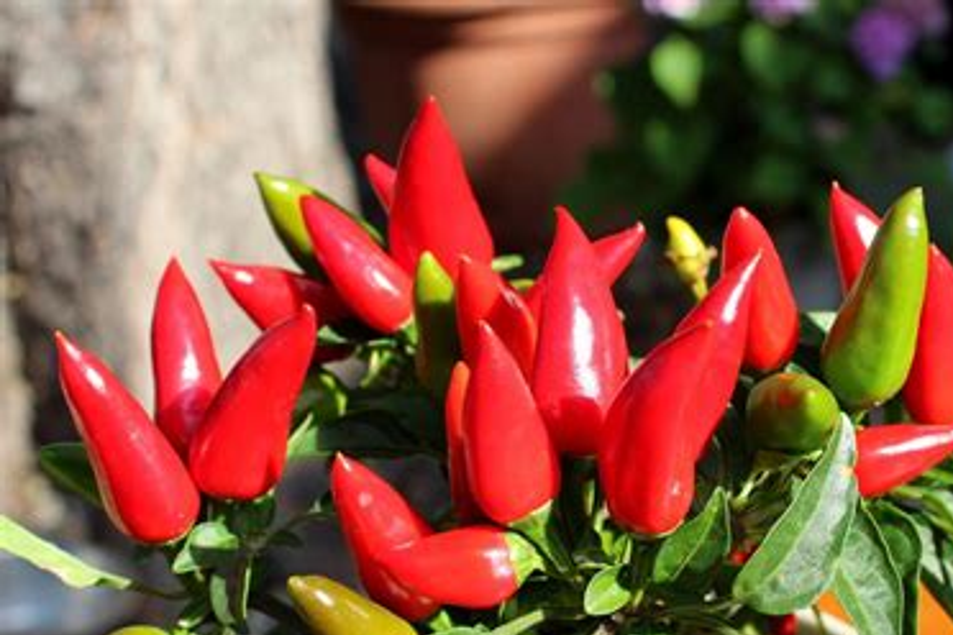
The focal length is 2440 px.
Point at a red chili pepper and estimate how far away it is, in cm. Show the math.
Pixel: (577, 344)
Opposite edges: (562, 208), (580, 454)
Size in the image = sqrt((580 - 562)^2 + (454 - 208)^2) = 247 px
Actual size: about 4.4 cm
Depth = focal length * actual size / size in the image = 2440 * 4.4 / 247 = 43.5 cm
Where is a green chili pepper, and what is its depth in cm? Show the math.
Pixel: (882, 311)
Opposite edges: (851, 408), (918, 190)
Size in the image = sqrt((918 - 851)^2 + (408 - 190)^2) = 228 px
Actual size: about 4.1 cm
Depth = focal length * actual size / size in the image = 2440 * 4.1 / 228 = 43.9 cm
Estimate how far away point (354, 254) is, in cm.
46.9
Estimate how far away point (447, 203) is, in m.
0.480
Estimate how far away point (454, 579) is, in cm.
42.7
